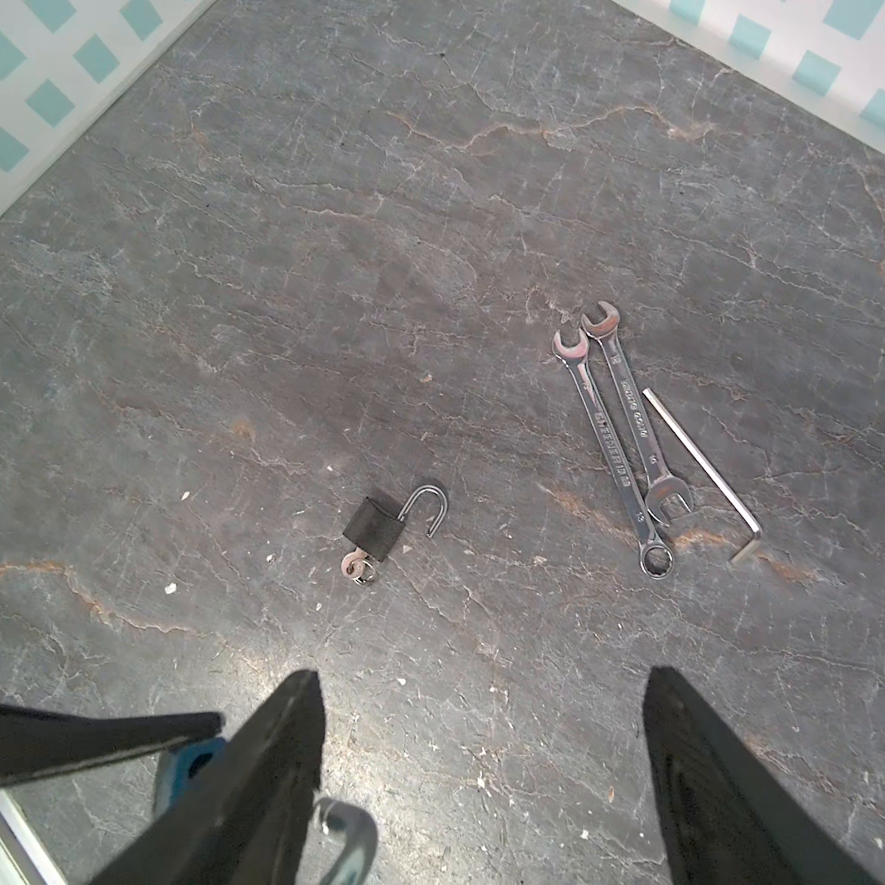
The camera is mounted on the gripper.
How far am I from the wrenches near 608,441, measured at the fingertips? (in centimeters) Leave out the unit. 25.1
